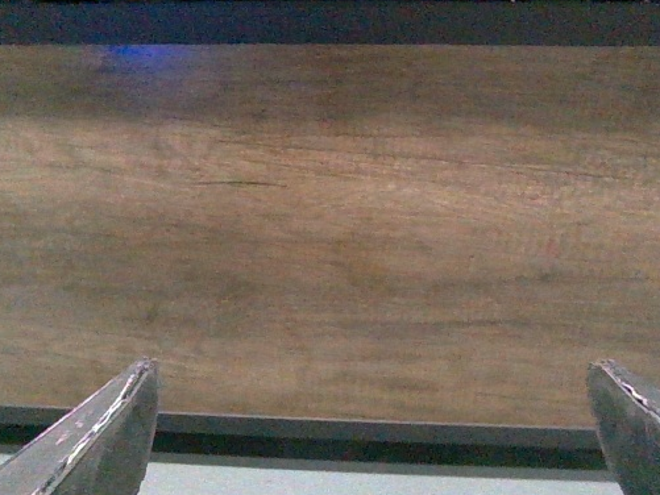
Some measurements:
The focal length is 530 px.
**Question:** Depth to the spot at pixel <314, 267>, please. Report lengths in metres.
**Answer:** 0.49

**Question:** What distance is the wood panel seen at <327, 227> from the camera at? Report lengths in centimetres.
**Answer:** 46

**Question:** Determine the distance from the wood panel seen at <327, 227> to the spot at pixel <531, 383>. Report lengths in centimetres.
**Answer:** 28

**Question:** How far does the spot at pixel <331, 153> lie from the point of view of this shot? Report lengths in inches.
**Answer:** 17

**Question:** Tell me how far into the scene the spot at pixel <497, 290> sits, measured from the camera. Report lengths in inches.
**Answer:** 19

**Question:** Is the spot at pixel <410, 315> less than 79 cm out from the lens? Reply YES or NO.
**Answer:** YES

